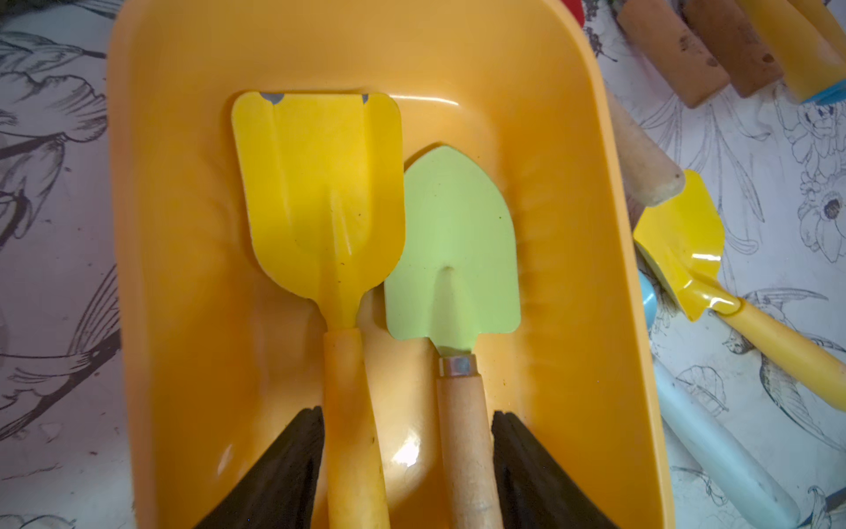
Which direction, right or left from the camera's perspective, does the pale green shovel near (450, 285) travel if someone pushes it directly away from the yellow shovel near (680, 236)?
Left
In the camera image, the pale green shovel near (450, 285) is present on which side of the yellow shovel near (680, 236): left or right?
Left
